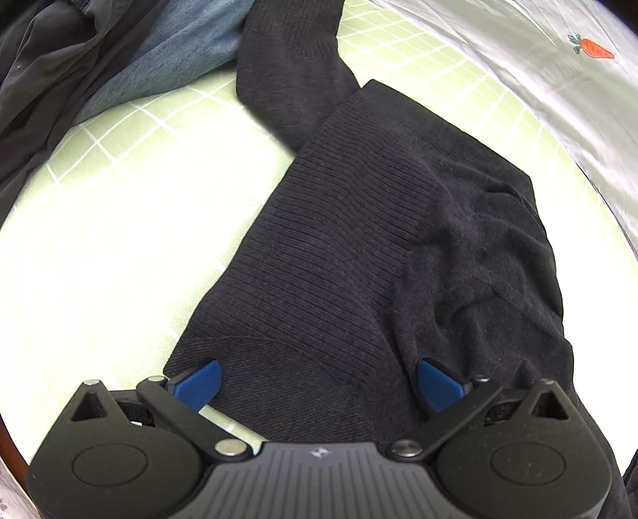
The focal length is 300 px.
- Can you tell how far pixel 476,220 is from the camera in cm?
- 18.2 cm or so.
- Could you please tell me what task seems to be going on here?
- Handling or folding clothes
- Depth to the dark knit sweater near 359,239, please. Answer in cm.
- Close to 18.6 cm.
- For this image, determine the depth of pixel 222,178. Answer in cm.
- That's 20.2 cm.
- how about the green checked sheet near 119,239, is it farther than 10 cm from the camera
(yes/no)
- Yes
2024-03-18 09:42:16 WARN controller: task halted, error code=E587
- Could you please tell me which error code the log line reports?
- The log line reports error code E587.
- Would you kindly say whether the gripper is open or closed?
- The gripper is open.
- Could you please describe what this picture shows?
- A gripper with blue pads on its fingers is over a dark ribbed knit garment lying on a pale green checked cloth, with other dark and denim-like fabric at the upper left and a silvery-white fabric with a carrot design at the upper right.
